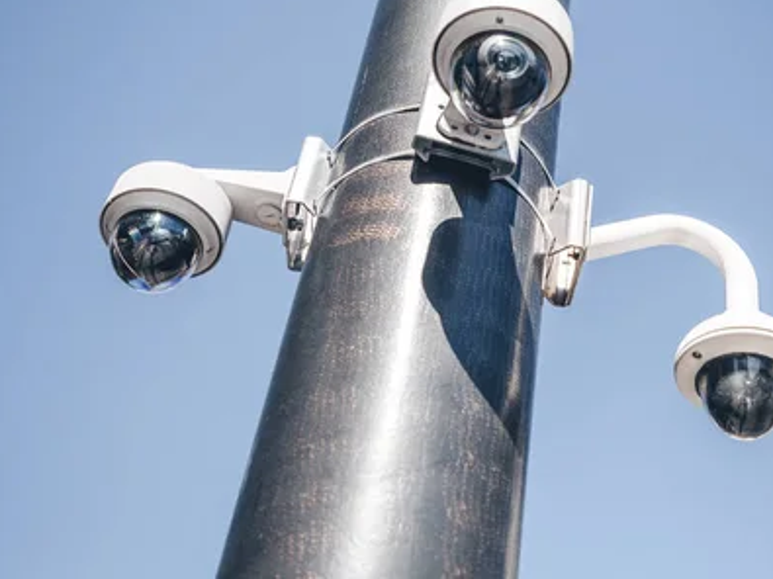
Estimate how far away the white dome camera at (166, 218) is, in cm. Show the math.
Edges: (98, 222), (231, 222)
Physical size ≈ 26.5 cm
Size in the image = 231 − 98 = 133 px
Focal length ≈ 1280 px
Depth = focal length × physical size / size in the image = 1280 × 26.5 / 133 = 255.0 cm
